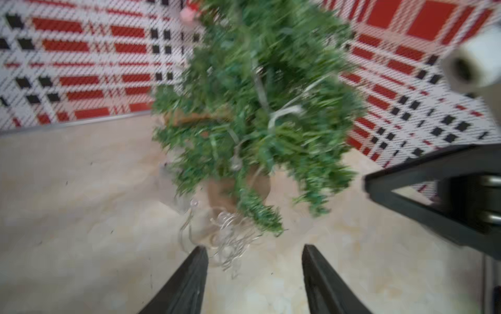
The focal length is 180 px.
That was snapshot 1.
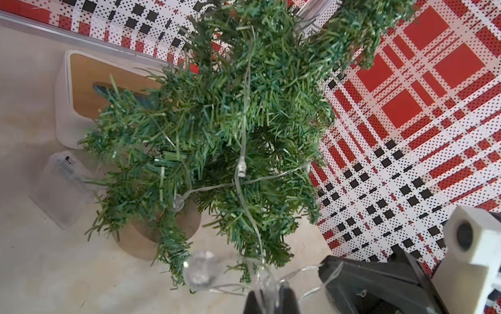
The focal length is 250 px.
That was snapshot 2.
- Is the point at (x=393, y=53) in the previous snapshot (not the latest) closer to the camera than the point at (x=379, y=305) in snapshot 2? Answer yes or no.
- no
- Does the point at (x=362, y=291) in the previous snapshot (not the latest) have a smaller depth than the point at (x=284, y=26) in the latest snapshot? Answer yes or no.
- no
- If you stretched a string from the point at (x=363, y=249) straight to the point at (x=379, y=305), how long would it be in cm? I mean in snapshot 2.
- about 55.0 cm
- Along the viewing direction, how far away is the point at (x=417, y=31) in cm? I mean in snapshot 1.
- about 45.7 cm
